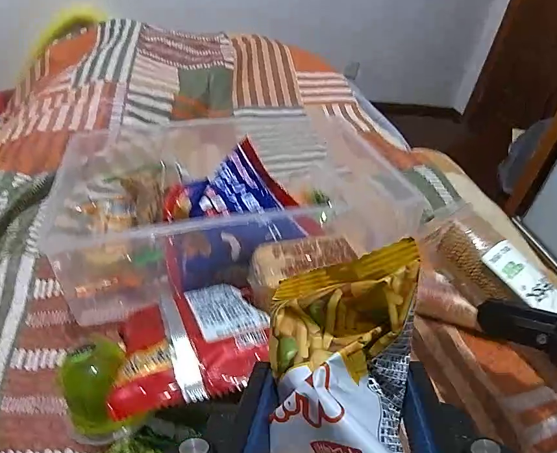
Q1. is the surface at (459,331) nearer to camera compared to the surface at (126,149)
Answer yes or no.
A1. Yes

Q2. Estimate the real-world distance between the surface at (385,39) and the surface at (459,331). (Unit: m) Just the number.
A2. 1.925

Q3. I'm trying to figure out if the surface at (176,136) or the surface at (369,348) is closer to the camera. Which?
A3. surface at (369,348)

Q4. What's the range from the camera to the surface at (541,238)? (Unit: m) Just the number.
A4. 1.267

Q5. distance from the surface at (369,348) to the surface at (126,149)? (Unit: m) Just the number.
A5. 0.308

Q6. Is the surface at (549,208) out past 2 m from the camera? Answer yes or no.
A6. No

